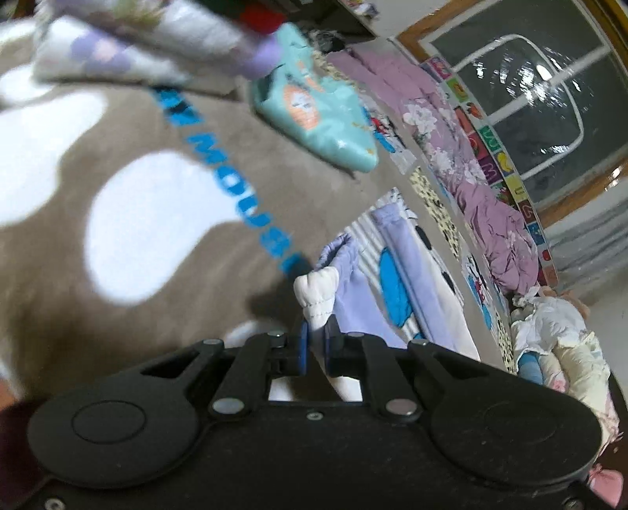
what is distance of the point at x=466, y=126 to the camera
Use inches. ~57.8 inches
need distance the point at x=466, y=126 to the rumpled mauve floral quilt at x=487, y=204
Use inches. ~19.9 inches
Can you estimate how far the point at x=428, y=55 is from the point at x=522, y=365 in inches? ~68.7 inches
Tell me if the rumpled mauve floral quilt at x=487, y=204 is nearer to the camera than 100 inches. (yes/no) Yes
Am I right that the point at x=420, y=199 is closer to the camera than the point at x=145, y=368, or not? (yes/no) No
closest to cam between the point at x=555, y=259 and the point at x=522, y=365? The point at x=522, y=365
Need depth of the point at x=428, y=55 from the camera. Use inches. ~54.7 inches
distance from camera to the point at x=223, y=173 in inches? ~8.8 inches
